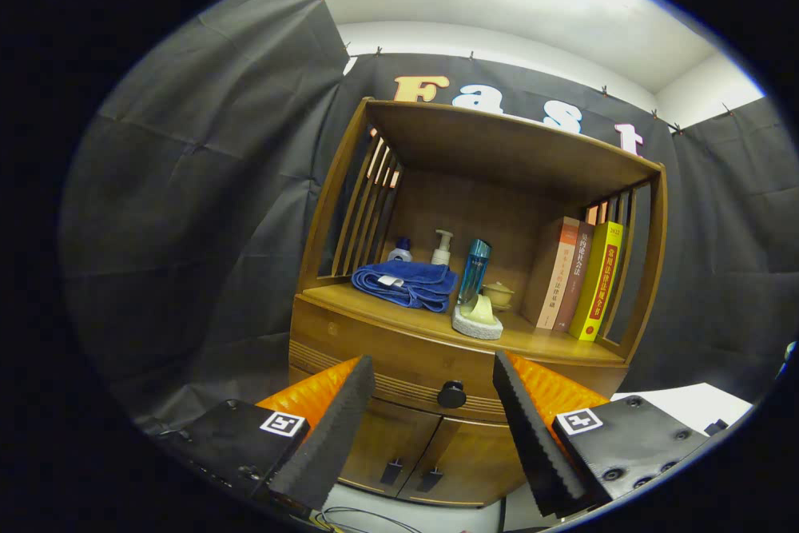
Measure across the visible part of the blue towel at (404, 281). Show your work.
Real size ≈ 19.7 cm
Edges: (354, 273), (452, 290)
Size in the image = √((452 − 354)² + (290 − 273)²) = 99 px
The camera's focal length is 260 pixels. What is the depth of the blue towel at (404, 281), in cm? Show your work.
Distance = focal length × real size ÷ size in the image = 260 × 19.7 ÷ 99 = 51.7 cm
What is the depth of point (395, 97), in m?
1.058
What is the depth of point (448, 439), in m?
0.332
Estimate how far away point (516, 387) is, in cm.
10.2
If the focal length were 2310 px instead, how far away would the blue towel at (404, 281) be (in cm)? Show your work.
Distance = focal length × real size ÷ size in the image = 2310 × 19.7 ÷ 99 = 459.7 cm
